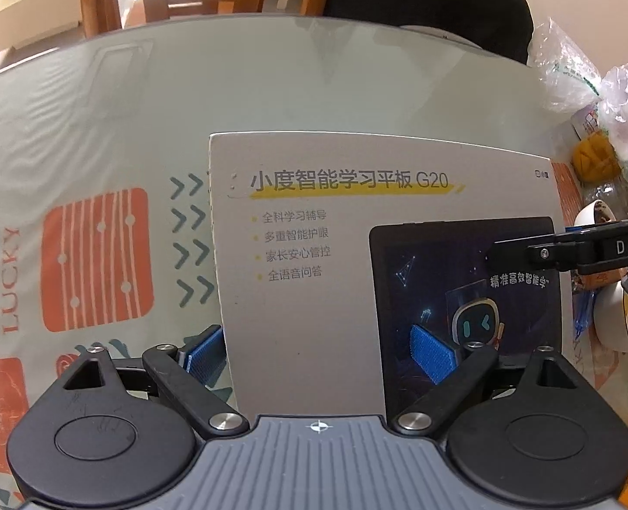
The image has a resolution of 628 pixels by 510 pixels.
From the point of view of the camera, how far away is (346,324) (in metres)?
0.128

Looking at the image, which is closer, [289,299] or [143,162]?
[289,299]

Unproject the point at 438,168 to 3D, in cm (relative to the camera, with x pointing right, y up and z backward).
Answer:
(6.1, 4.3, -14.7)

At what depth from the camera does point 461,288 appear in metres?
0.146

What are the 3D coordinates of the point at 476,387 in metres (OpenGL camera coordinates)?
(0.042, -0.035, -0.071)

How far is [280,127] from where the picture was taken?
26.8 centimetres

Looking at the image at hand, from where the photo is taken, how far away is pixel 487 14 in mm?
416

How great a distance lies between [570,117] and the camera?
0.444 m

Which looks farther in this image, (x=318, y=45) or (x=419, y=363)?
(x=318, y=45)

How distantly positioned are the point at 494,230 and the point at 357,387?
0.110 meters

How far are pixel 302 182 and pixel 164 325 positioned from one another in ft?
0.476

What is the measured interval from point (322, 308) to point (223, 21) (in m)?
0.360

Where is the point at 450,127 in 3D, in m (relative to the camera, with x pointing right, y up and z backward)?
(0.155, 0.145, -0.324)

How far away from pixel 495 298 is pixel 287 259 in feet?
0.367

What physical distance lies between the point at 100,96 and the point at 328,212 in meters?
0.275

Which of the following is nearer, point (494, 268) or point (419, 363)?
point (419, 363)

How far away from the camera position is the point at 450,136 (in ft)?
1.050

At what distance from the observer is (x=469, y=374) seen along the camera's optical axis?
0.075 m

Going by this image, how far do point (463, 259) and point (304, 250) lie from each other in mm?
80

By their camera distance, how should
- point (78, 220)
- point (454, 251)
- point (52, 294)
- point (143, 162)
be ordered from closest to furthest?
point (454, 251)
point (52, 294)
point (78, 220)
point (143, 162)

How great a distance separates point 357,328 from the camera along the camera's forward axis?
0.129 meters

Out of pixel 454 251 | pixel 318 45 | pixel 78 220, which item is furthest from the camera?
pixel 318 45

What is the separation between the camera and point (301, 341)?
4.83 inches
